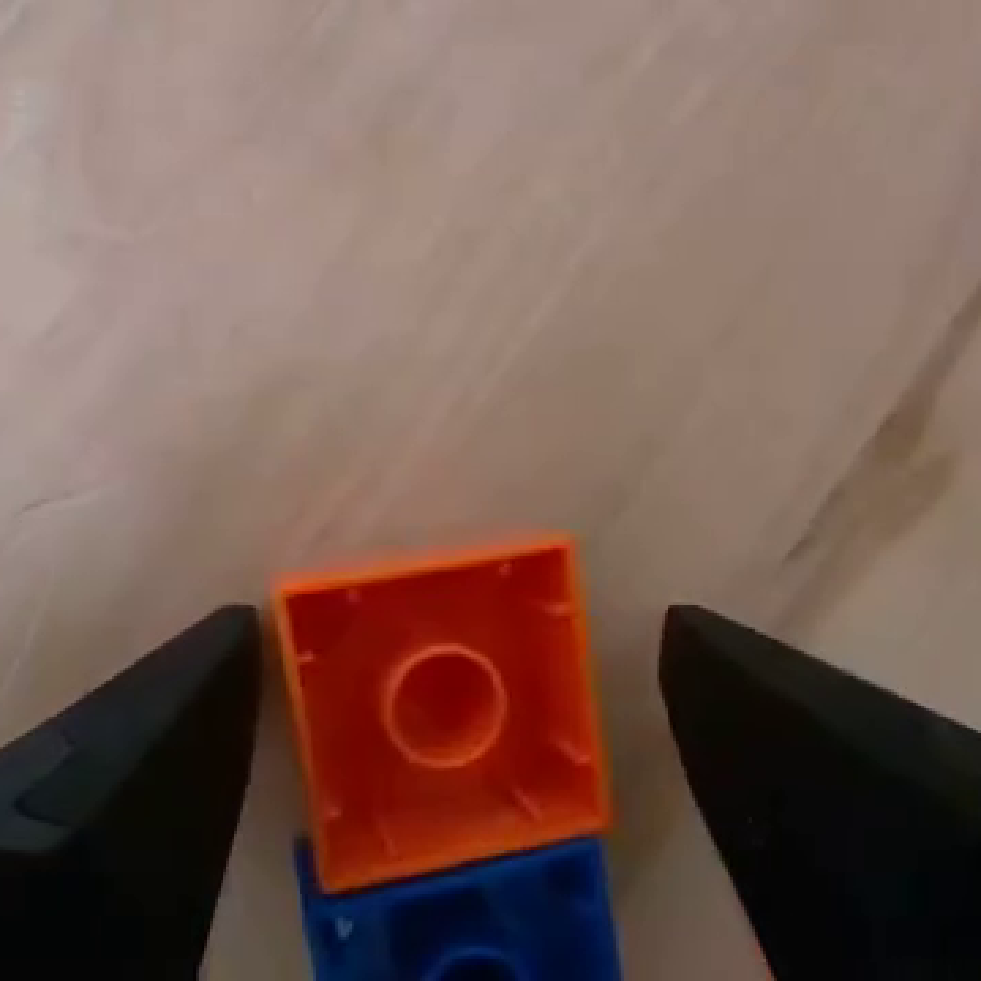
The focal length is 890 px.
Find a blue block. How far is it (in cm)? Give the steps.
Pixel: (459, 914)
Endpoints: (301, 910), (611, 910)
Apparent span = 611 - 301 = 310 px
Physical span ≈ 3.4 cm
Distance = focal length * physical span / apparent span = 890 * 3.4 / 310 = 9.8 cm
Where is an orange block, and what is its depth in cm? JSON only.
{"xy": [442, 712], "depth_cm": 10.0}
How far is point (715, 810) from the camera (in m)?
0.091
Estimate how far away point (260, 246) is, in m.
0.109
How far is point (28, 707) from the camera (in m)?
0.106
